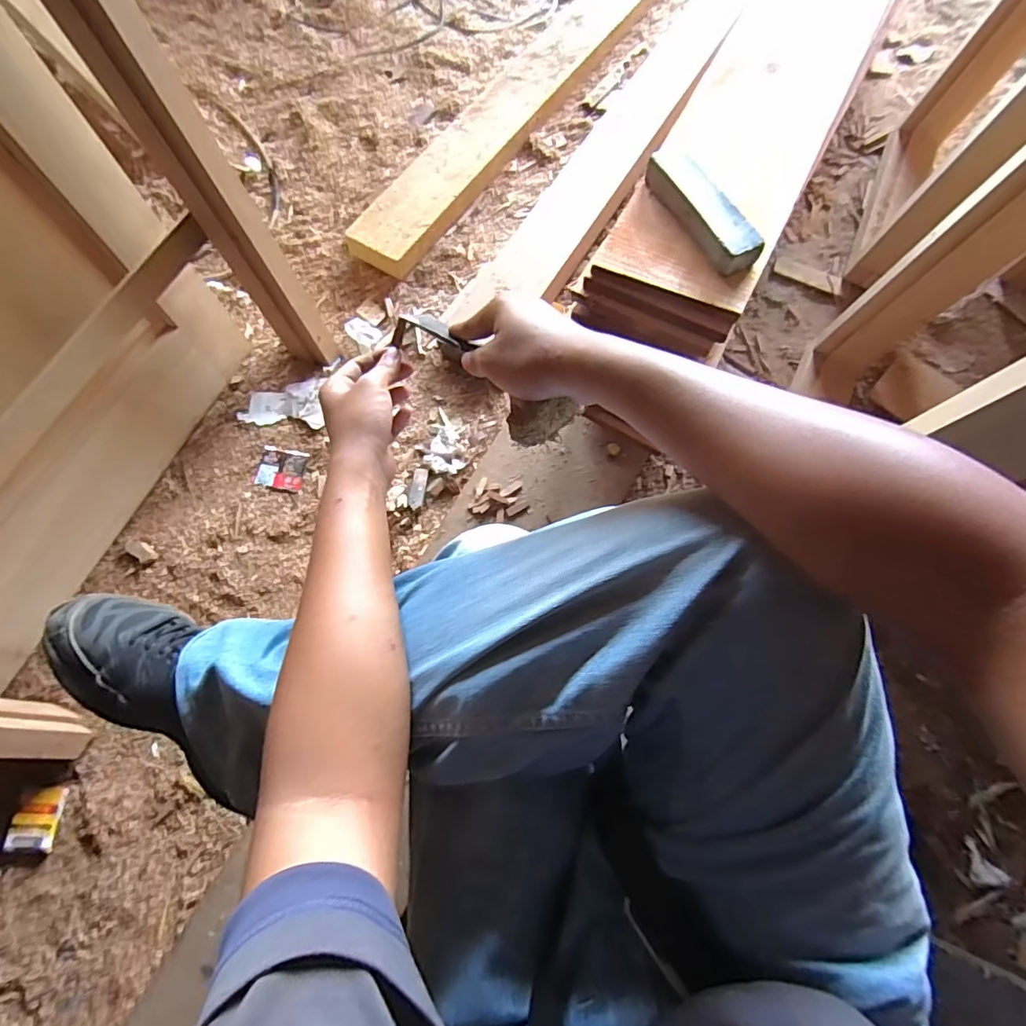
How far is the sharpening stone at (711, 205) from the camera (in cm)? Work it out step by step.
Opposite edges: (654, 152), (750, 267)
True size: about 19.5 cm
Size in the image = sqrt((750 - 654)^2 + (267 - 152)^2) = 150 px
Focal length: about 530 px
Depth = focal length * true size / size in the image = 530 * 19.5 / 150 = 68.9 cm
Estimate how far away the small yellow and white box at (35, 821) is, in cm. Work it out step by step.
Opposite edges: (67, 786), (4, 854)
True size: about 14.9 cm
Size in the image = sqrt((67 - 4)^2 + (854 - 786)^2) = 93 px
Depth = focal length * true size / size in the image = 530 * 14.9 / 93 = 84.9 cm
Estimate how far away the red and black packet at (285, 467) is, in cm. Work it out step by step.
Opposite edges: (258, 463), (304, 475)
True size: about 9.7 cm
Size in the image = sqrt((304 - 258)^2 + (475 - 463)^2) = 48 px
Depth = focal length * true size / size in the image = 530 * 9.7 / 48 = 107.1 cm
